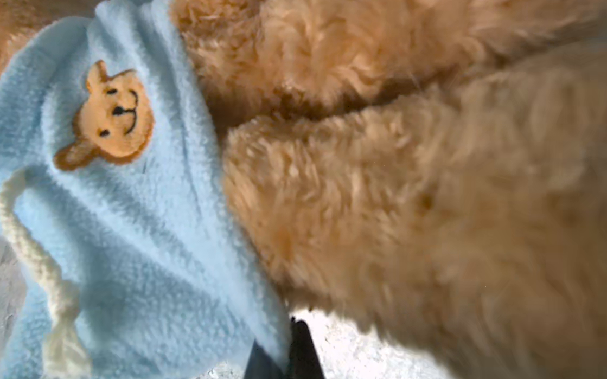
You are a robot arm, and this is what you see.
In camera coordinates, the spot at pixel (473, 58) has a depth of 3.0 in.
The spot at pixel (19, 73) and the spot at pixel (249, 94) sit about 3.3 in from each other.
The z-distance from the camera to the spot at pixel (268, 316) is 3.2 in.
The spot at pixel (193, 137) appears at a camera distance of 3.8 in.
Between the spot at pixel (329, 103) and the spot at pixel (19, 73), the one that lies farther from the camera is the spot at pixel (19, 73).
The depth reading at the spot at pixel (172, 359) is 3.8 in.
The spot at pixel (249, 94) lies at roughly 4.0 in from the camera.
